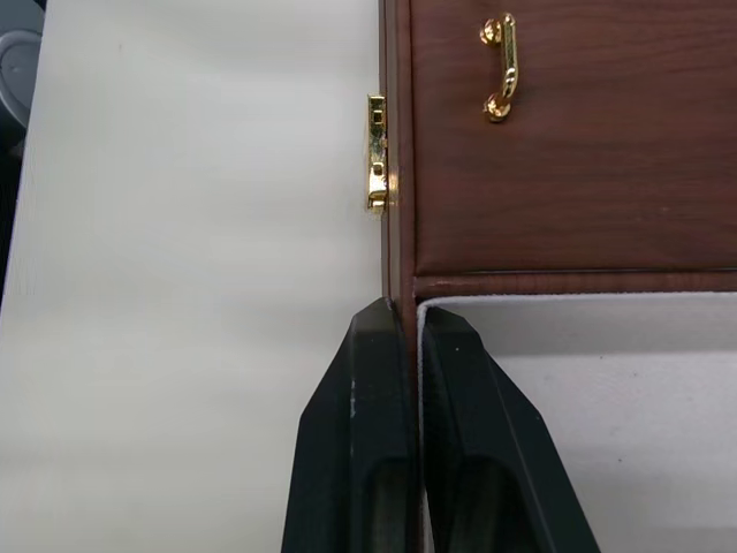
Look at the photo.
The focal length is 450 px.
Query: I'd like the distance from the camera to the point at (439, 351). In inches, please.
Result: Around 3.0 inches
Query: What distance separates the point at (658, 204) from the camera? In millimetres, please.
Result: Around 85 millimetres
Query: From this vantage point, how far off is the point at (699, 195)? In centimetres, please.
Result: Around 8.5 centimetres
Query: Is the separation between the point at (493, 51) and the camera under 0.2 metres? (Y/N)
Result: Y
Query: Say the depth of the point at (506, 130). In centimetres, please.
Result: Around 8.5 centimetres
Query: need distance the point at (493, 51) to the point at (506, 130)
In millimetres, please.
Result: Around 17 millimetres
